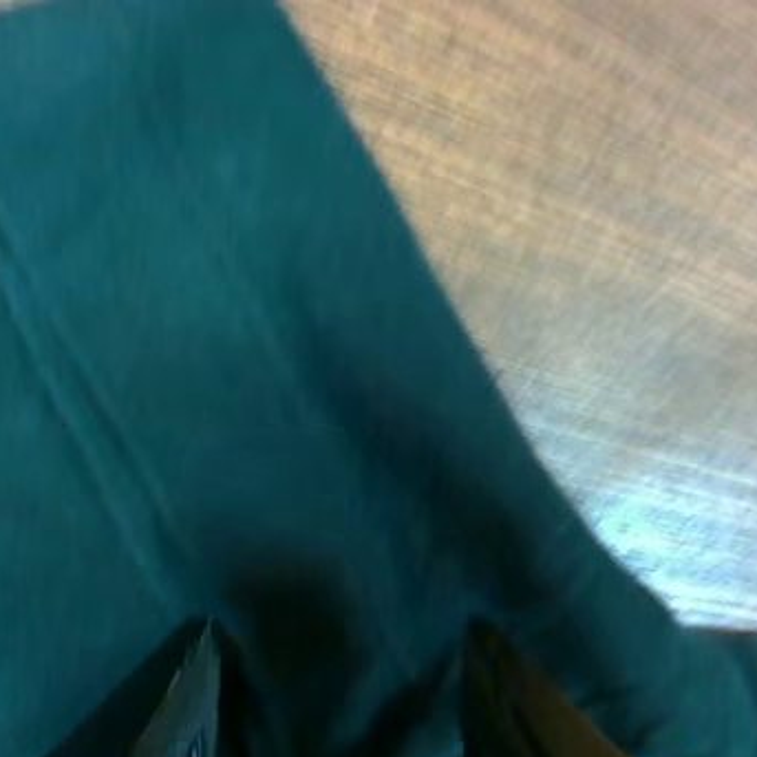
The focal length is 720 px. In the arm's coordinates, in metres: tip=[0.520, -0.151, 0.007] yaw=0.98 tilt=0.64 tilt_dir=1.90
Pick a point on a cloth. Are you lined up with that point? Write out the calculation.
Cloth: pixel (195, 431)
Where the gripper would land if it went straight down: (289, 617)
Error right in the picture ≈ -0.016 m
Error up in the picture ≈ 0.029 m
Picture right, in the arm's axes = (cos(yaw), sin(yaw)) = (cos(0.98), sin(0.98)) = (0.557, 0.830)
Picture up, in the arm's axes = (-sin(yaw), cos(yaw)) = (-0.830, 0.557)
Move = error right × picture right + error up × picture up = -0.016 × (0.557, 0.830) + 0.029 × (-0.830, 0.557) = (-0.033, 0.003) m
Goal = tip + move = (0.520, -0.151) + (-0.033, 0.003) = (0.487, -0.148) m
Length of the move = √((-0.033)² + 0.003²) = 0.033 m
Lined up (within 0.02 m)? 0.033 ≥ 0.02, so no
